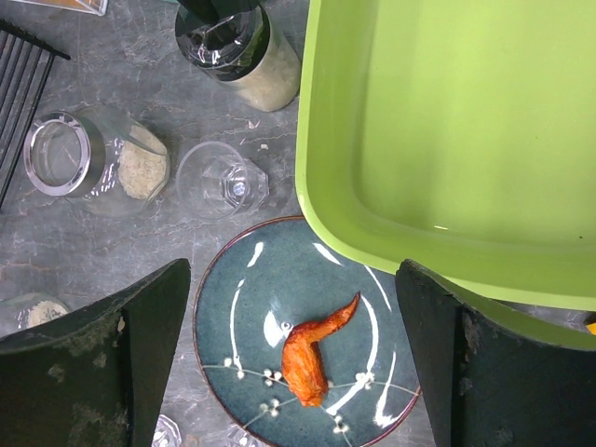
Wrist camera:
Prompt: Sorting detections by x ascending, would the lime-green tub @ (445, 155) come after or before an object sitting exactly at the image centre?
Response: after

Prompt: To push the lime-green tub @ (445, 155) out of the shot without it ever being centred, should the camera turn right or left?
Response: left

